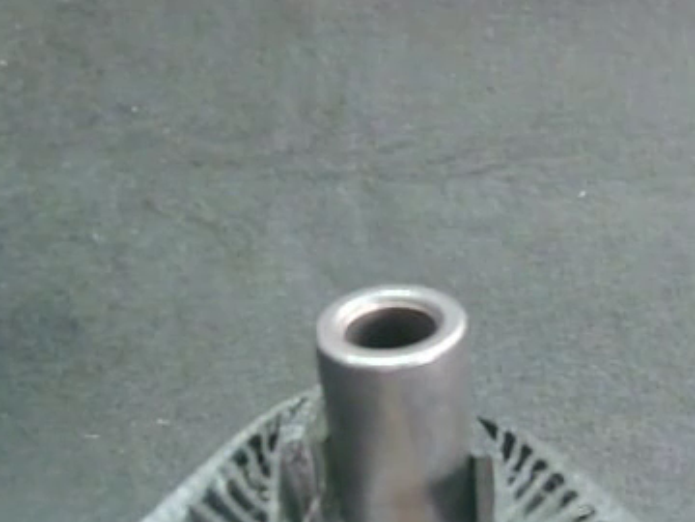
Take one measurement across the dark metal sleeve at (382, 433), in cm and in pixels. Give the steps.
Actual size ≈ 2.0 cm
Endpoints: (327, 438), (473, 426)
Apparent size = √((473 - 327)² + (438 - 426)²) = 146 px
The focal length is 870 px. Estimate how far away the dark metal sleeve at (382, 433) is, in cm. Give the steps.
Depth = focal length × actual size / apparent size = 870 × 2.0 / 146 = 11.9 cm
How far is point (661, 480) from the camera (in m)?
0.25
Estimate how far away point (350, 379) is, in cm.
11.1
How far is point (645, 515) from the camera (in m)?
0.25
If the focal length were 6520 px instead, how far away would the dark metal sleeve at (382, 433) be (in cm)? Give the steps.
Depth = focal length × actual size / apparent size = 6520 × 2.0 / 146 = 89.3 cm
